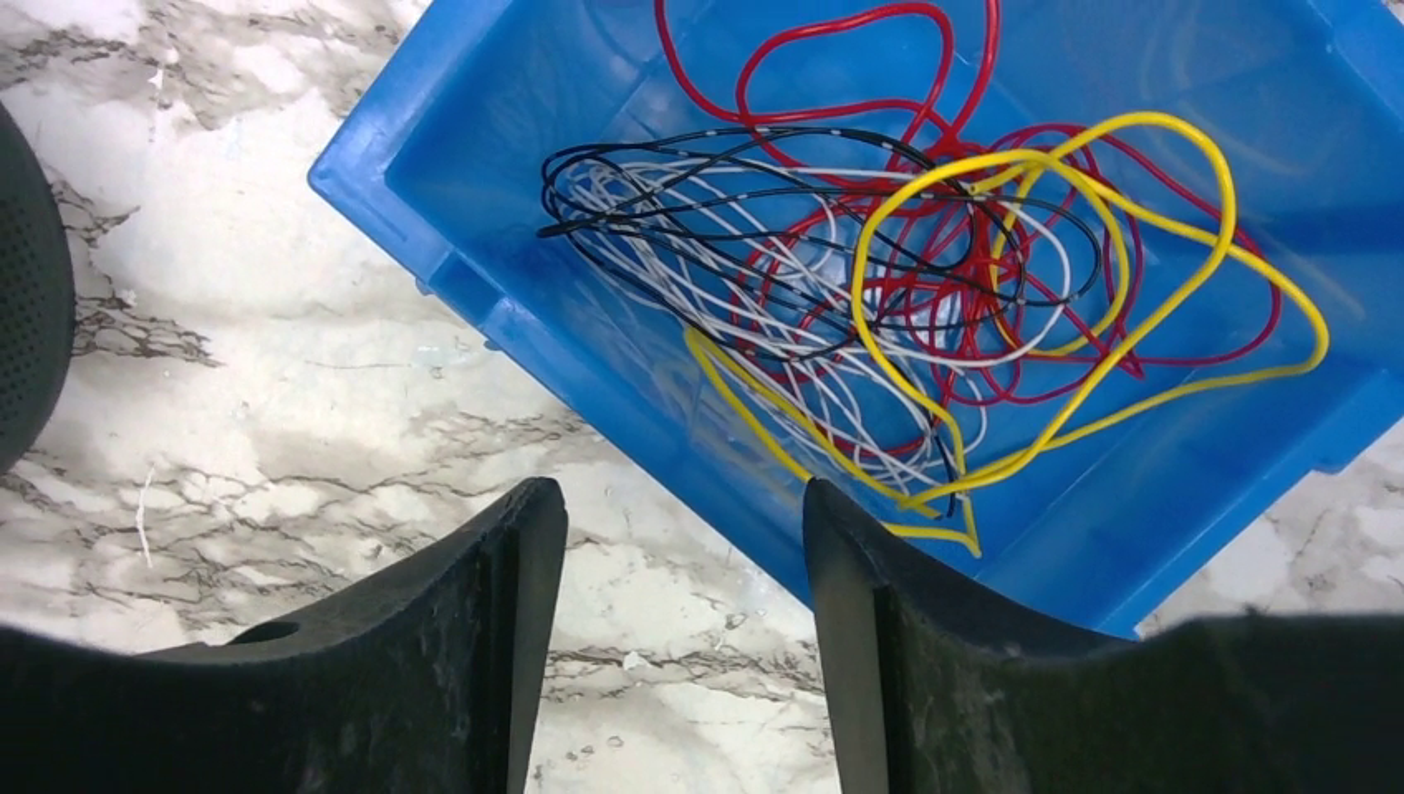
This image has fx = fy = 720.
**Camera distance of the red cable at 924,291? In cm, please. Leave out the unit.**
22.9

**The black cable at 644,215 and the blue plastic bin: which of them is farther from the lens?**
black cable

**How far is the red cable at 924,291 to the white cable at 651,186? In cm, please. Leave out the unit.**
9.2

